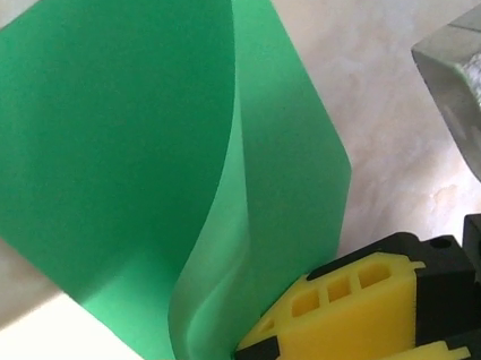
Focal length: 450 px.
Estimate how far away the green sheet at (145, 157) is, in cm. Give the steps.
Real span ≈ 9.5 cm
Edge pixels: (47, 275), (272, 8)
Apparent span = √((272 − 47)² + (275 − 8)²) = 349 px
Depth = focal length × real span / apparent span = 450 × 9.5 / 349 = 12.2 cm
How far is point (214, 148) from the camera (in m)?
0.127
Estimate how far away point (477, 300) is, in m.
0.132
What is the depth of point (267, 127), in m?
0.136
